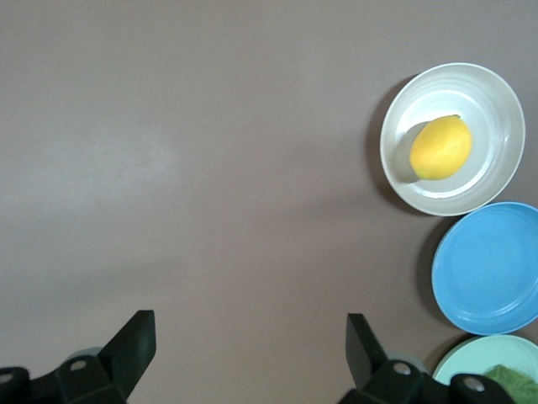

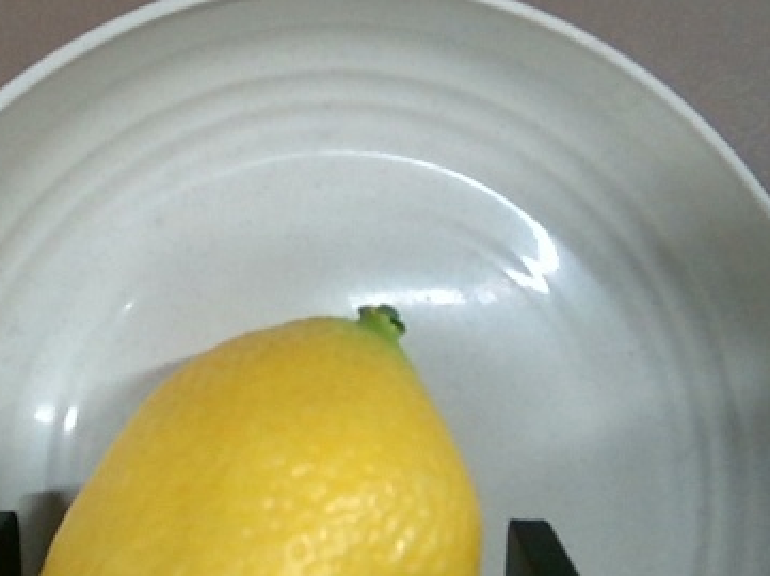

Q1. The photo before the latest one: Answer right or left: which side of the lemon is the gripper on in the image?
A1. Left

